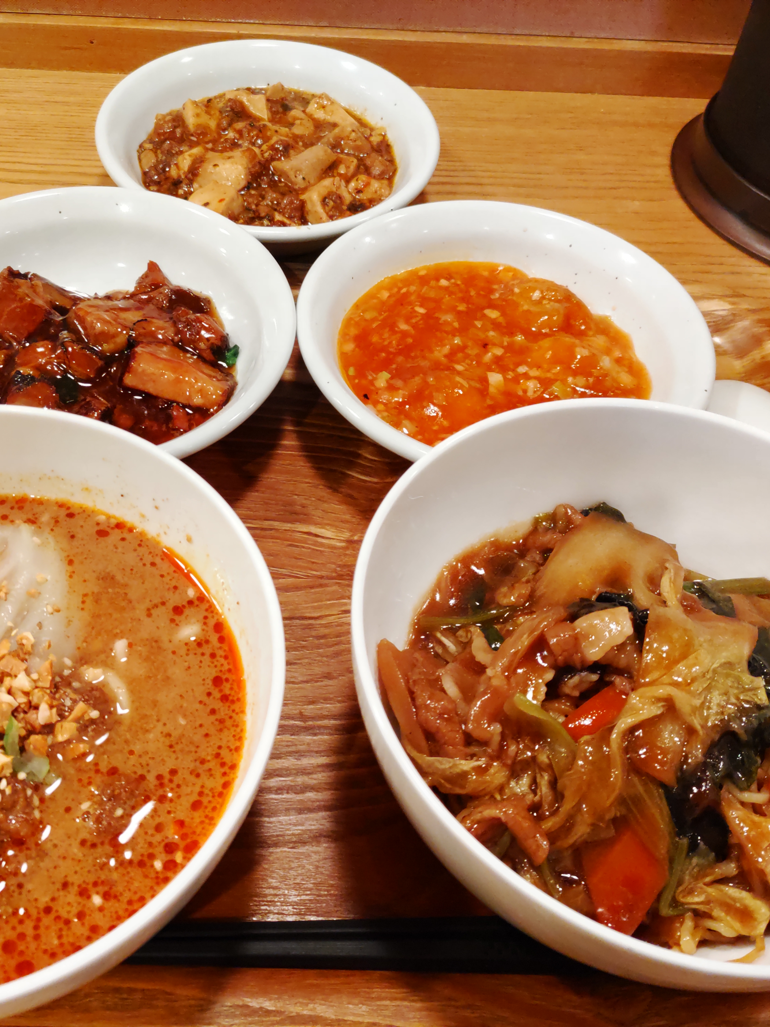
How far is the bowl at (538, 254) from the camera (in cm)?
40.1
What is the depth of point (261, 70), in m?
0.457
